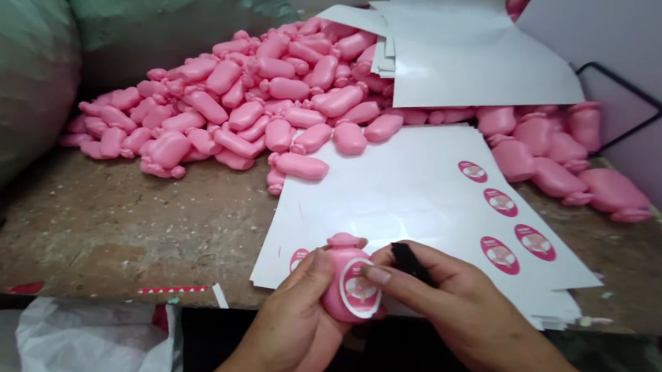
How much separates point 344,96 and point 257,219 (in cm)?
28.9

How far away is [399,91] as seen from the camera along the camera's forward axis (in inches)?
16.02

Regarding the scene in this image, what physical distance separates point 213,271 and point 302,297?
16.5cm

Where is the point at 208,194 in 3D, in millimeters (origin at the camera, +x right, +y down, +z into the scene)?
(-189, 18, 351)

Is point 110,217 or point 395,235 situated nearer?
point 395,235

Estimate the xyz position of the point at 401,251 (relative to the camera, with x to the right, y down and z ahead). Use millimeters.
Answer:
(45, 58, 170)

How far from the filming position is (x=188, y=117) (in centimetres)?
39.8

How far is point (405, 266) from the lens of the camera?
173 mm

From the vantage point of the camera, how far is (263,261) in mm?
259

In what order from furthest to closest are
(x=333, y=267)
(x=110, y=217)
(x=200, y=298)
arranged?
1. (x=110, y=217)
2. (x=200, y=298)
3. (x=333, y=267)

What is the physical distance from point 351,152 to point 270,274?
0.240 metres

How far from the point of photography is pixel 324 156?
1.236 ft

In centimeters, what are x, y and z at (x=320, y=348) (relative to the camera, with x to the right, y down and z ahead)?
(-0.8, 15.4, 16.6)

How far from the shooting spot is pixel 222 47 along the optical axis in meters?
0.461

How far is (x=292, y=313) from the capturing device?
153mm

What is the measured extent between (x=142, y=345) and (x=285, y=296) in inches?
17.66

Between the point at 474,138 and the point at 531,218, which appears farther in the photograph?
the point at 474,138

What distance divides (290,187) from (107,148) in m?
0.363

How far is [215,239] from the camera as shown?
0.298 meters

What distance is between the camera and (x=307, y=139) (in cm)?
37.2

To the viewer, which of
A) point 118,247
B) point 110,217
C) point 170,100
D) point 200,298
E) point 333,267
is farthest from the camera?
point 170,100

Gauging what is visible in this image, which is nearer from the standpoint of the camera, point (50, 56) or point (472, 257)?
point (472, 257)

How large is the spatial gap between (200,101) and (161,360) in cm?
52.9
